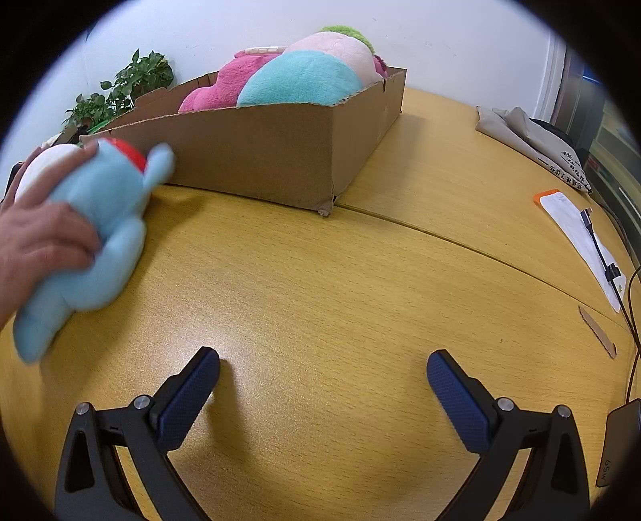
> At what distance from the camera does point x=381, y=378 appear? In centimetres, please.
10.7 centimetres
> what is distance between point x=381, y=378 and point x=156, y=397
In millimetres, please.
96 millimetres
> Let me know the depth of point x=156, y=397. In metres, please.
0.062 metres
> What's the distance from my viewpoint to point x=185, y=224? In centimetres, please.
17.1 centimetres
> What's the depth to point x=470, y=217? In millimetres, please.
180 millimetres
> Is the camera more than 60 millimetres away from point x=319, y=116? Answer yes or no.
yes
